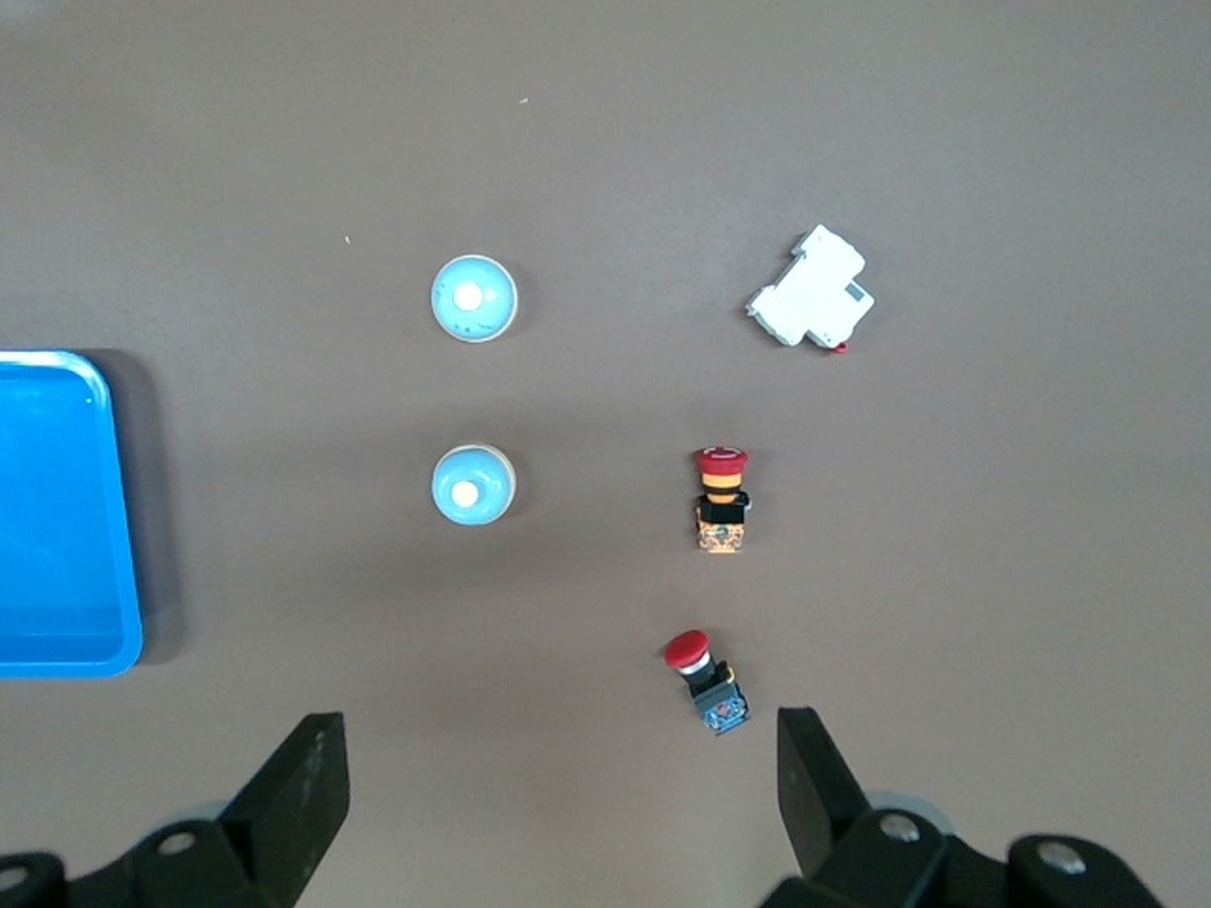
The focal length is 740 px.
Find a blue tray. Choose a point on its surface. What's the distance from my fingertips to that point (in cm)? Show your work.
Where the fingertips would meet: at (561, 723), depth ≈ 16.4 cm
Blue tray: at (69, 604), depth ≈ 60.8 cm
Ahead = object depth − fingertip depth = 60.8 − 16.4 = 44.4 cm
Right of the fingertips ≈ -44.3 cm
Down from the fingertips ≈ 6.4 cm
Straight-line distance = √(ahead² + right² + down²) = √(44.4² + (-44.3)² + 6.4²) = 63.0 cm
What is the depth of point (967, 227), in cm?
53.3
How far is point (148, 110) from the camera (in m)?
0.54
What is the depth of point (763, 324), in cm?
53.6
